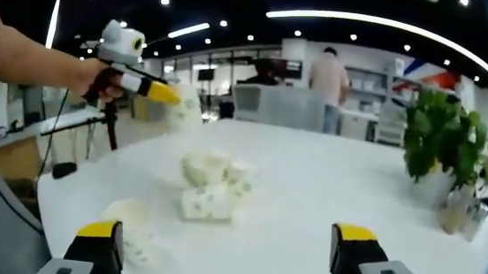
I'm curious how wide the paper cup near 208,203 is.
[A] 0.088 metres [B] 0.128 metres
A
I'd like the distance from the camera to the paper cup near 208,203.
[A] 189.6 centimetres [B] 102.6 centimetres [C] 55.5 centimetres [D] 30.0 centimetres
D
